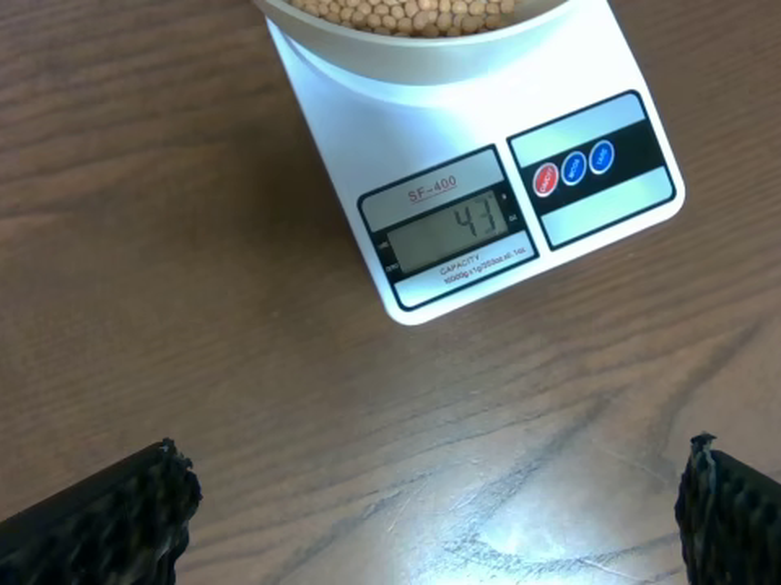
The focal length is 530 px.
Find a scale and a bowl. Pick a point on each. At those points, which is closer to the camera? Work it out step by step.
Scale: pixel (506, 169), depth ≈ 23.8 cm
Bowl: pixel (397, 59), depth ≈ 16.5 cm
Compare the depths: 16.5 < 23.8
Closer to the camera: bowl
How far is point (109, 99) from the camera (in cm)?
25.0
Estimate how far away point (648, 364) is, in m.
0.252
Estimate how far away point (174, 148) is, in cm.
25.0
